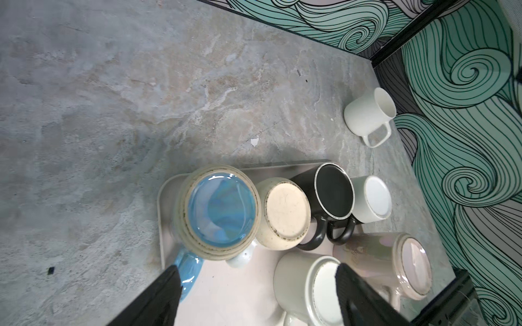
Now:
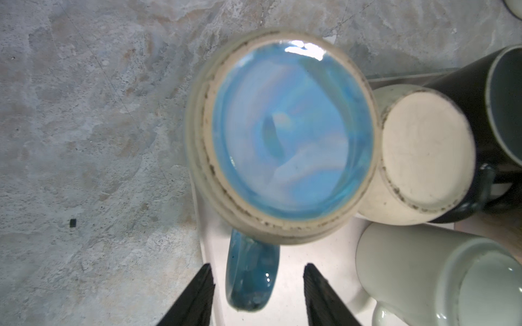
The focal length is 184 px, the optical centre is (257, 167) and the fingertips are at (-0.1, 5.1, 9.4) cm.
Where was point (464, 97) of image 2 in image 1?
[308, 183]
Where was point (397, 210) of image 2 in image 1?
[278, 241]
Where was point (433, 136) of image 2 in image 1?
[292, 202]
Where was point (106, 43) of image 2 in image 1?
[103, 135]
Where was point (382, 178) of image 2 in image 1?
[268, 225]
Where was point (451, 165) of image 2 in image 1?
[301, 216]
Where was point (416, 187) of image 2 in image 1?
[286, 228]
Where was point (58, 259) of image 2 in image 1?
[30, 305]
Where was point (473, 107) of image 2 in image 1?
[311, 189]
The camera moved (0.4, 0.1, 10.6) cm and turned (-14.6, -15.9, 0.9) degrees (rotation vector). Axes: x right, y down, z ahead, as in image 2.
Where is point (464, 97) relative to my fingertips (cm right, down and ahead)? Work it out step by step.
Same point in image 1: (308, 183)
Lens distortion: small
Corrected for the turn = (308, 183) rotated by (14.6, 15.9, -0.9) degrees = (370, 133)
Disparity in x = 370 - 464 = -94 px
Pixels from centre = 370 - 257 = 113 px
Depth = (focal length · move right - pixels from centre · move ahead) / disparity = (184 · 0.4 - 113 · 10.6) / (-94) = (73.6 - 1197.8) / (-94) = -1124.2 / (-94) = 12.0 cm
Right of the camera ≈ 13.6 cm
Down from the camera ≈ -4.3 cm
Offset = (right, down, depth) - fingertips = (13.6, -4.3, 12.0) - (-0.1, 5.1, 9.4) = (13.7, -9.4, 2.6) cm
If I closed now, would that point be between the fingertips? no
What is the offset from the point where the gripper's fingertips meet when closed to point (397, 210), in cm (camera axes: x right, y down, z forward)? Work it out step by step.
Same point in image 1: (278, 241)
Lens distortion: small
Corrected for the turn = (278, 241) rotated by (14.6, 15.9, -0.9) degrees = (331, 193)
Disparity in x = 331 - 397 = -66 px
Pixels from centre = 331 - 257 = 74 px
Depth = (focal length · move right - pixels from centre · move ahead) / disparity = (184 · 0.4 - 74 · 10.6) / (-66) = (73.6 - 784.4) / (-66) = -710.8 / (-66) = 10.8 cm
Right of the camera ≈ 8.3 cm
Down from the camera ≈ 2.3 cm
Offset = (right, down, depth) - fingertips = (8.3, 2.3, 10.8) - (-0.1, 5.1, 9.4) = (8.4, -2.8, 1.4) cm
If I closed now, would that point be between the fingertips? no
